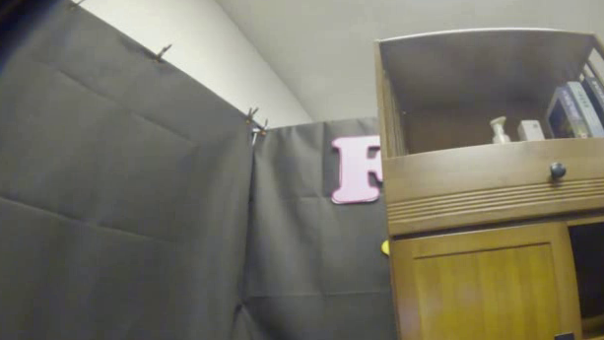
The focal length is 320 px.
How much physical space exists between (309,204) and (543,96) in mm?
989

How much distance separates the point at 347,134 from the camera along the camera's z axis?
1.515 m

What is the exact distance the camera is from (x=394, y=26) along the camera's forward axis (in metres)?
2.139

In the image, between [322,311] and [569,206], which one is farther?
[322,311]

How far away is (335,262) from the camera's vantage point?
1.096 metres

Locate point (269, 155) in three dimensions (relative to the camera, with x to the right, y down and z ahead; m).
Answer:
(-0.157, -0.083, 1.504)

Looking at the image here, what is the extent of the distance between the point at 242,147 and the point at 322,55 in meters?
1.503

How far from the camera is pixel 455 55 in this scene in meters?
0.822

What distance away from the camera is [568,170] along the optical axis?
41.2 centimetres

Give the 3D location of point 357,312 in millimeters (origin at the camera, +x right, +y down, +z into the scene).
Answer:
(170, 553, 967)

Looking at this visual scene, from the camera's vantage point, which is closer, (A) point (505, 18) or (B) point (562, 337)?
(B) point (562, 337)

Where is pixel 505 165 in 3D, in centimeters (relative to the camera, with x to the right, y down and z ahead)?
(34.9, -2.7, 47.2)

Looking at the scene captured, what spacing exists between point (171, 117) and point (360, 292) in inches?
39.63

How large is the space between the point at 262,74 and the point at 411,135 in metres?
1.674

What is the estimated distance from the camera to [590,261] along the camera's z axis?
0.524m

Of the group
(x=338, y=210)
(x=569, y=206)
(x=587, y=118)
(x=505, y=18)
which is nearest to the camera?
(x=569, y=206)

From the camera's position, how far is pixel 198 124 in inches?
49.21

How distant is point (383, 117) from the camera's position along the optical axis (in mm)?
670

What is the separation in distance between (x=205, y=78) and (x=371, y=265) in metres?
1.401

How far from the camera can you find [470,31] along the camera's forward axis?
0.731 m

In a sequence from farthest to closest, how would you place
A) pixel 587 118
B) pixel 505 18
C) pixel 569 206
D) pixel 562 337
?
pixel 505 18 → pixel 587 118 → pixel 569 206 → pixel 562 337

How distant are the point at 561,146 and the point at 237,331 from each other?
3.590ft

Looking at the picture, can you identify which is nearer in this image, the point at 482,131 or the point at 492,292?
the point at 492,292
